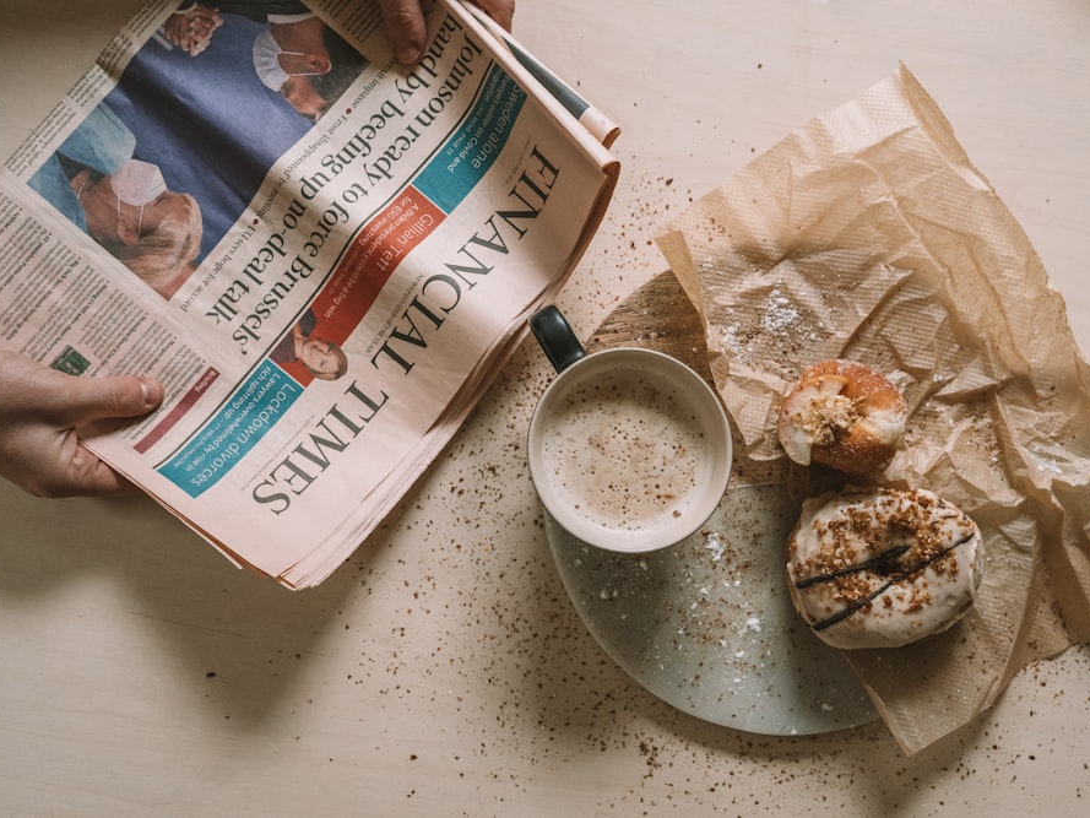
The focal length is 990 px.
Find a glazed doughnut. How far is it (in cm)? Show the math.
Pixel: (882, 567)
Endpoints: (786, 574), (982, 559)
Span in pixels = sqrt((982 - 786)^2 + (574 - 559)^2) = 197 px
Physical span ≈ 8.8 cm
Distance from the camera = focal length * physical span / span in pixels = 990 * 8.8 / 197 = 44.2 cm
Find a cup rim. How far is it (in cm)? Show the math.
Pixel: (628, 535)
Endpoints: (608, 550), (667, 356)
Span in pixels = sqrt((667 - 608)^2 + (550 - 356)^2) = 203 px
Physical span ≈ 9.1 cm
Distance from the camera = focal length * physical span / span in pixels = 990 * 9.1 / 203 = 44.4 cm
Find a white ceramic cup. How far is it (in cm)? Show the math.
Pixel: (625, 444)
Endpoints: (540, 312), (687, 535)
Span in pixels = sqrt((687 - 540)^2 + (535 - 312)^2) = 267 px
Physical span ≈ 12.3 cm
Distance from the camera = focal length * physical span / span in pixels = 990 * 12.3 / 267 = 45.6 cm
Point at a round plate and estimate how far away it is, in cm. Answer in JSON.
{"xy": [736, 570], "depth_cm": 47.1}
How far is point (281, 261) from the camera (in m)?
0.485
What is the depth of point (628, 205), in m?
0.506
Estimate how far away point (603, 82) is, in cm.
51.2
